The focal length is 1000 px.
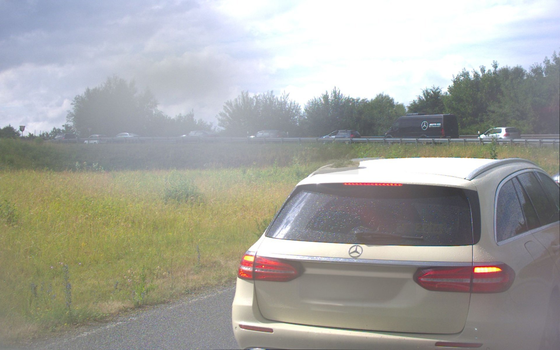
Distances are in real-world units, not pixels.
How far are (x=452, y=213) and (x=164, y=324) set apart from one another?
4070 millimetres

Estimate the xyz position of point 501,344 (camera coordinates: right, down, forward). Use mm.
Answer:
(1161, 893, 5201)

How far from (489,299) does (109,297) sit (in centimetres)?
664

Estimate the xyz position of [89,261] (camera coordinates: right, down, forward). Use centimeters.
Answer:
(-269, 127, 1424)

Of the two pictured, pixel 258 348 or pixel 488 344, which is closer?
pixel 488 344

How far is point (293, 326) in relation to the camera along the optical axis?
5.62 meters

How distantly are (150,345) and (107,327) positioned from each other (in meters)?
0.88

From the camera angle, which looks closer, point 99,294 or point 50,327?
point 50,327

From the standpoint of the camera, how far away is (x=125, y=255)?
14964 millimetres

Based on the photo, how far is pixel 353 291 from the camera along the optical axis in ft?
18.1

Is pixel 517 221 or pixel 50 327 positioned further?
pixel 50 327

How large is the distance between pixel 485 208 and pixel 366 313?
2.97 feet

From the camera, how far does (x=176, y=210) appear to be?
72.3ft

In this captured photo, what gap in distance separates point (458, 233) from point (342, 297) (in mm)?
703

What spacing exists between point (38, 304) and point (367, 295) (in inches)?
239

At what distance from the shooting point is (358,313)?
5444 millimetres

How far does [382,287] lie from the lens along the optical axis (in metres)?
5.50

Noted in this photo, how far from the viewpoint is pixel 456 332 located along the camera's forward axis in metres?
5.26

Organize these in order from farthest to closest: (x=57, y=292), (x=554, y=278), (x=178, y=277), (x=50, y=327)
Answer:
(x=178, y=277), (x=57, y=292), (x=50, y=327), (x=554, y=278)

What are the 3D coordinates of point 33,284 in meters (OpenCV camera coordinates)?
(-3.04, 1.40, 12.44)

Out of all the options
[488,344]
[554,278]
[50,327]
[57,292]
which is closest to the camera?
[488,344]

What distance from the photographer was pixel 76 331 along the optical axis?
333 inches

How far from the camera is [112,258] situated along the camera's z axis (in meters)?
14.6
